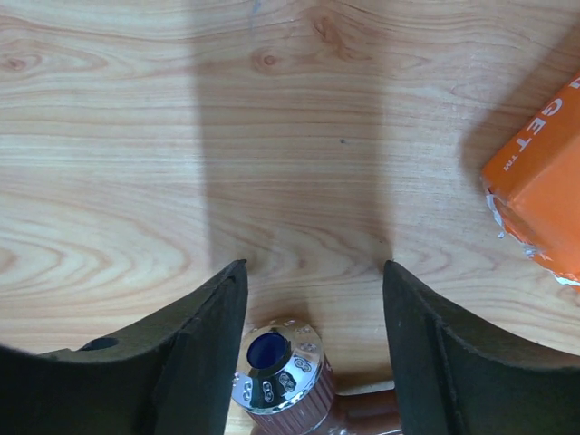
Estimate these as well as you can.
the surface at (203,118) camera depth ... 4.9 inches
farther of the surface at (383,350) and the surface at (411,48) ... the surface at (383,350)
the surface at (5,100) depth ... 5.0 inches
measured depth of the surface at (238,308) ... 5.0 inches
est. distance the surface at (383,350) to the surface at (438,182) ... 3.2 inches
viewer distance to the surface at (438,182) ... 5.1 inches
